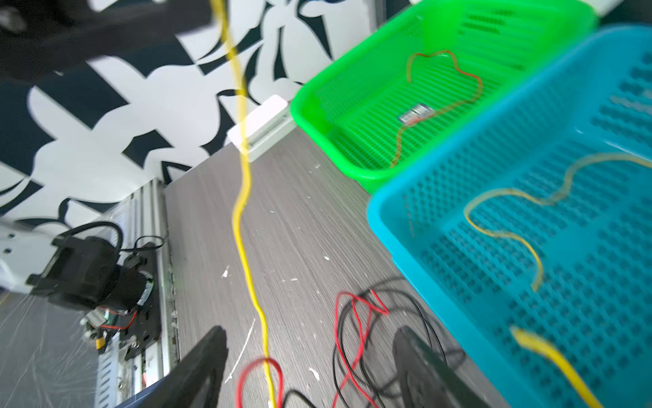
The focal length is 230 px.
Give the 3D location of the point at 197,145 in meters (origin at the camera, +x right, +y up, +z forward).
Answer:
(-0.311, 0.150, 0.609)

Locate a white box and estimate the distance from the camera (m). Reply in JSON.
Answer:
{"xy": [259, 124], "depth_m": 0.476}

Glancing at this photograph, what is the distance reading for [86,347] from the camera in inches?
15.52

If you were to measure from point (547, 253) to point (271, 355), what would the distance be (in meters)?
0.339

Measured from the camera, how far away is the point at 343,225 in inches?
13.88

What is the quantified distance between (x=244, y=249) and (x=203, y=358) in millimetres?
339

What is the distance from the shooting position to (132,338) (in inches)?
14.28

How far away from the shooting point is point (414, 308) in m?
0.267

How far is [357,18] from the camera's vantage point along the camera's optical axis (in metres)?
0.610

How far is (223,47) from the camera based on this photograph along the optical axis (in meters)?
0.511

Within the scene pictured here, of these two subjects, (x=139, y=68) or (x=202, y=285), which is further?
(x=139, y=68)

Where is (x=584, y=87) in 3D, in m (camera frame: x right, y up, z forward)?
(0.325, 0.132, 0.274)

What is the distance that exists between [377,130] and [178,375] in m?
0.427

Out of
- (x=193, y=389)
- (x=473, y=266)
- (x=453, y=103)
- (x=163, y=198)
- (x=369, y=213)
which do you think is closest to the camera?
(x=193, y=389)

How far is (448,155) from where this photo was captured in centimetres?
24.4

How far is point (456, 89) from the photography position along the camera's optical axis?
1.334ft

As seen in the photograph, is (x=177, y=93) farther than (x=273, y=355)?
Yes

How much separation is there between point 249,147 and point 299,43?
30.1cm
